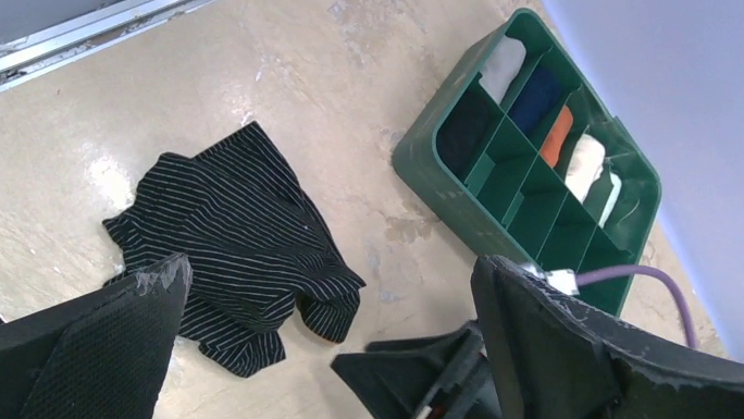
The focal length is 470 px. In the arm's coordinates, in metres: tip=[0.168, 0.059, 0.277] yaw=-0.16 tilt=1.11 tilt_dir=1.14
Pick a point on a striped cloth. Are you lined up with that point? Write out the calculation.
Striped cloth: pixel (222, 209)
Going straight down, the gripper lands at: (212, 275)
Offset right in the image ≈ 0.009 m
Offset up in the image ≈ 0.050 m
Image right, in the arm's axes = (cos(yaw), sin(yaw)) = (cos(-0.16), sin(-0.16)) = (0.987, -0.159)
Image up, in the arm's axes = (-sin(yaw), cos(yaw)) = (0.159, 0.987)
Move = offset right × image right + offset up × image up = 0.009 × (0.987, -0.159) + 0.050 × (0.159, 0.987) = (0.017, 0.048) m
Target = tip + move = (0.168, 0.059) + (0.017, 0.048) = (0.185, 0.107) m
Length of the move = √(0.017² + 0.048²) = 0.051 m
Lined up (within 0.02 m)? 0.051 ≥ 0.02, so no
